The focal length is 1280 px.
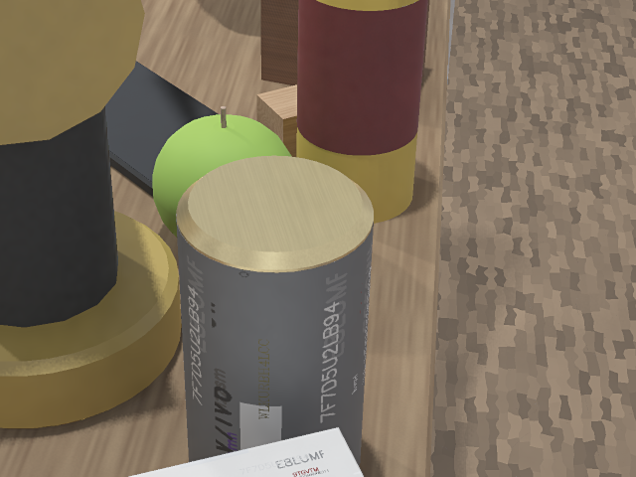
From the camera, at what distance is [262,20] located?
729 millimetres

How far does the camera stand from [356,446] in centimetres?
47.4

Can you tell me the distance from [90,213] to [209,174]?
7.6cm

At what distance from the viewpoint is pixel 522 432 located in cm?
183.7

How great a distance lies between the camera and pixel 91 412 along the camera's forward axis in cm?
51.0

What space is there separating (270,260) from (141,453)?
135mm

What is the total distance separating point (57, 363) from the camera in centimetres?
49.2

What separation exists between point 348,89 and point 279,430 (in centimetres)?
20.1

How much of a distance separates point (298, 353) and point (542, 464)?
1427 millimetres

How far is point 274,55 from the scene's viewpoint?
73.9 centimetres

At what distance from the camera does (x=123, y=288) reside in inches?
20.79

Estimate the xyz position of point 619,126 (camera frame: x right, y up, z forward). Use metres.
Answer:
(0.610, 0.226, 2.566)

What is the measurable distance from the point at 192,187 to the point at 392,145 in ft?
0.640

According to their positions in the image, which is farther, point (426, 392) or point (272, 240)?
point (426, 392)

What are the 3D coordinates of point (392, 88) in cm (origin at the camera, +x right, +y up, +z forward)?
(3.4, 6.9, 59.1)

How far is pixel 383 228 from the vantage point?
0.629 metres

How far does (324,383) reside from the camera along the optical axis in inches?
17.14

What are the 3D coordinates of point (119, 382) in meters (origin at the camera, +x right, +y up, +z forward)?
(-0.079, -0.057, 0.511)

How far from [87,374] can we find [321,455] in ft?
0.413
